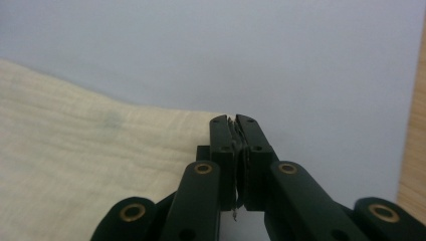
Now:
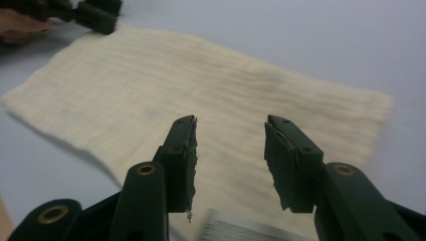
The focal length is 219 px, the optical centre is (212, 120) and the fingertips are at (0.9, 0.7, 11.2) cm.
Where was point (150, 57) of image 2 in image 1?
out of view
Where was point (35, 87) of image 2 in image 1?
out of view
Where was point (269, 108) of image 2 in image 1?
[106, 166]
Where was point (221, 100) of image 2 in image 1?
[43, 159]
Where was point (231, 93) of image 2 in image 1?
[57, 148]
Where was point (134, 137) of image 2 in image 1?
out of view
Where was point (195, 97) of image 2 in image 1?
[7, 155]
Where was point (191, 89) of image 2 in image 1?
[3, 143]
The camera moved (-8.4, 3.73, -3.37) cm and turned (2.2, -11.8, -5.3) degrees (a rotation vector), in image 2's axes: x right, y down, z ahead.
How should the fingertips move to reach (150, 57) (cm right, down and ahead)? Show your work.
In image 1: out of view, so can't triangulate
Depth by eye ~ 22.7 cm
Right of the camera = (x - centre x) * depth / focal length = (150 - 212) * 22.7 / 219 = -6.4 cm
Down from the camera = (y - centre y) * depth / focal length = (57 - 120) * 22.7 / 219 = -6.5 cm
From the fingertips = (right, down, depth) - fingertips = (-6.4, -6.5, 22.7) - (0.9, 0.7, 11.2) = (-7.3, -7.2, 11.5) cm
Between the fingers? no
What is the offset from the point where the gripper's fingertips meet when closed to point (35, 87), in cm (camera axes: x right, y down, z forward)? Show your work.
In image 1: out of view, so can't triangulate
Depth by eye ~ 22.7 cm
Right of the camera ~ -18.6 cm
Down from the camera ~ -3.4 cm
From the fingertips = (right, down, depth) - fingertips = (-18.6, -3.4, 22.7) - (0.9, 0.7, 11.2) = (-19.5, -4.1, 11.5) cm
Between the fingers? no
